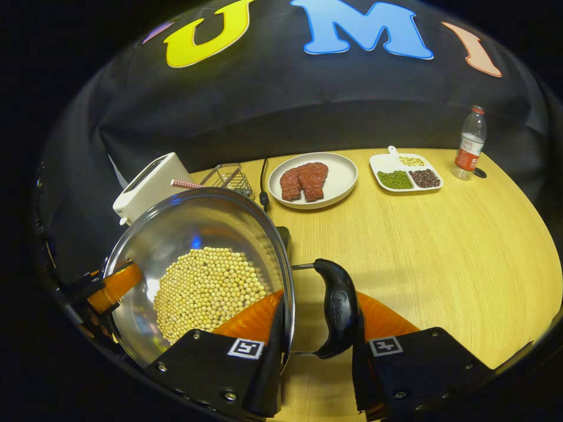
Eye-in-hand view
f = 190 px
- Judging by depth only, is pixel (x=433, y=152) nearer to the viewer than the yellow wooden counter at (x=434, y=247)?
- nope
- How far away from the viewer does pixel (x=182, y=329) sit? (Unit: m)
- 0.154 meters
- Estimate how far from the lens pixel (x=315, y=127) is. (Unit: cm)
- 47.6 centimeters
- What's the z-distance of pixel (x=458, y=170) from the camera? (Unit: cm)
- 29.6 centimeters
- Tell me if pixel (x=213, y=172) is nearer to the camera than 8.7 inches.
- nope
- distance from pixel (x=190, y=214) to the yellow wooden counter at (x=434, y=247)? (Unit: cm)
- 36.9 centimeters
